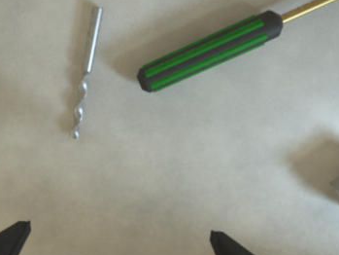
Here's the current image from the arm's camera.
(1) Check which of the point at (x=96, y=220) and the screwdriver at pixel (x=251, y=33) is farther from the camera.
Solution: The point at (x=96, y=220)
(2) What's the camera-distance offset of the point at (x=303, y=218) beyond the point at (x=301, y=124)?
Solution: 3.0 centimeters
(3) Say whether the point at (x=150, y=176) is located less than 7 centimeters from the camera that shot this. True or false?
Solution: False
(4) Tell me how far into the scene the point at (x=157, y=236) sits, measured from the camera.
Solution: 19.3 centimeters
(5) Give me the direct distance from the screwdriver at pixel (x=251, y=33) to the point at (x=308, y=90).
Solution: 5.7 centimeters
(6) Compute the depth of the point at (x=241, y=83) in camera coordinates.
Solution: 15.7 centimeters
